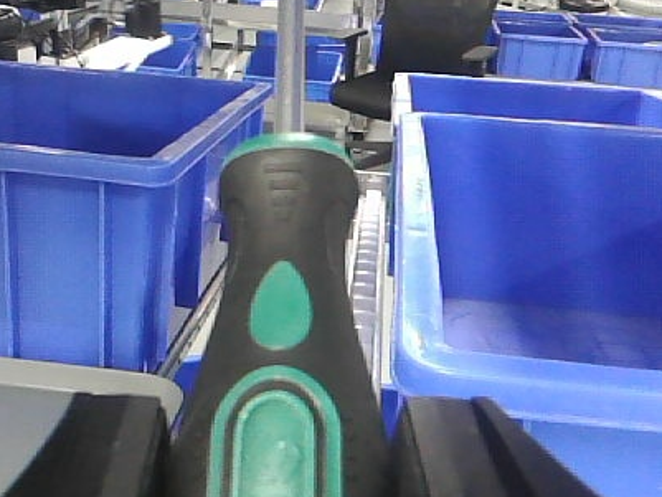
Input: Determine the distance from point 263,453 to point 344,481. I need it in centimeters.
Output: 1.0 cm
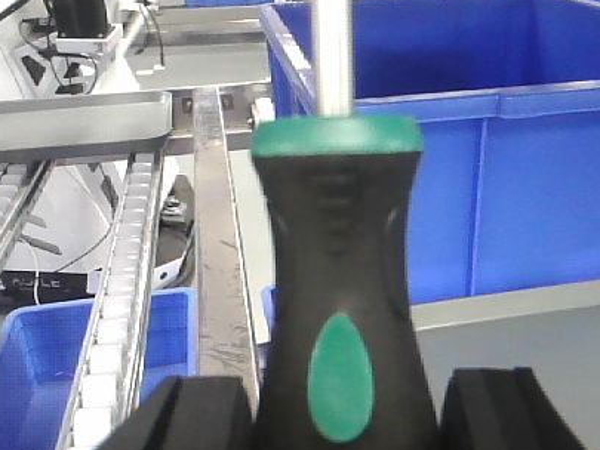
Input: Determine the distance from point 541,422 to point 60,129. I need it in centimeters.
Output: 96.2 cm
